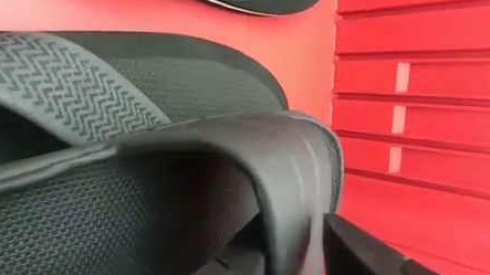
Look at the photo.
If a printed copy of the photo were rotated by 180 degrees once, where would the flip-flop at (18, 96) be, left or right?
Answer: right
Looking through the wrist camera, on which side of the gripper would you not find the flip-flop: right or left?
Answer: right
For someone facing the lens head-on, which arm, right or left, could reach the patterned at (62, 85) without crossing their body?
Answer: right
Taking x to grow rightward, would the offset dx = x_object - x_centre for the patterned be negative or positive?
Answer: negative
